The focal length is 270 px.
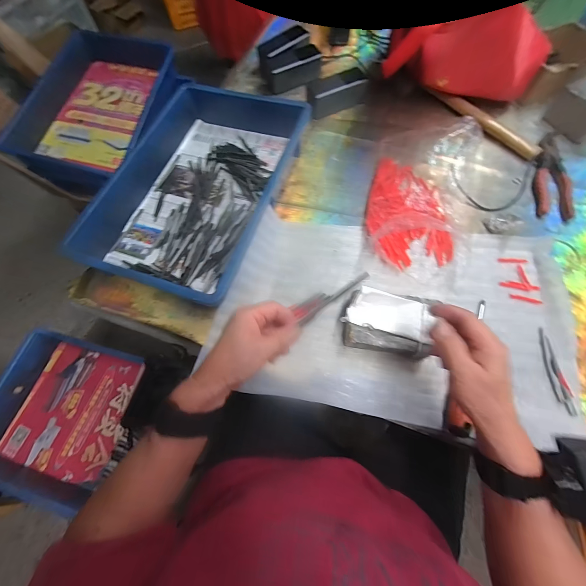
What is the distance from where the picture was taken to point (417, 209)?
43.2 centimetres

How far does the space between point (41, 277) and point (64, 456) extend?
116.3 centimetres

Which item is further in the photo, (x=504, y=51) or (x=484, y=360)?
(x=504, y=51)

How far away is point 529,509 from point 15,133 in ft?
3.547

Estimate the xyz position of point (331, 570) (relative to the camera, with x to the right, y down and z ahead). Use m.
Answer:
(0.027, 0.191, 0.186)

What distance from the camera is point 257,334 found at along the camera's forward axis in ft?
0.898

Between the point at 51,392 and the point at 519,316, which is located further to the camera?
the point at 51,392

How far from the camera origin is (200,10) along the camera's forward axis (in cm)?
101.0

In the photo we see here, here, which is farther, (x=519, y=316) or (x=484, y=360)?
(x=519, y=316)

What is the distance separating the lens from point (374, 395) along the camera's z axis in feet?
1.221

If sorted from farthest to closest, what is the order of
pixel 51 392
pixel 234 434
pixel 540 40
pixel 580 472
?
pixel 51 392
pixel 540 40
pixel 234 434
pixel 580 472

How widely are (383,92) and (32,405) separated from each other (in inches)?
42.30

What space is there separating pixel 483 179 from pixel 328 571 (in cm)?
64.1

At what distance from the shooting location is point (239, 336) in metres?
0.257

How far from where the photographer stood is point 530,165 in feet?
1.695

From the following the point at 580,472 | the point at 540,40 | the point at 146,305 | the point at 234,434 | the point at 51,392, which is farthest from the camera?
the point at 51,392

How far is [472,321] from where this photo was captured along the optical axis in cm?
26.1

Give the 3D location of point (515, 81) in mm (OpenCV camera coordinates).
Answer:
(425, -404, 517)

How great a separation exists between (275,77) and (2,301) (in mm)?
1487

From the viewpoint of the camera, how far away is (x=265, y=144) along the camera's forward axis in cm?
57.6

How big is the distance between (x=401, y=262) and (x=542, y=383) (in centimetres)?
24.8

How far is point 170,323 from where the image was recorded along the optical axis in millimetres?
431

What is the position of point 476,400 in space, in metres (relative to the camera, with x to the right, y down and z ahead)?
(0.163, 0.095, 0.240)
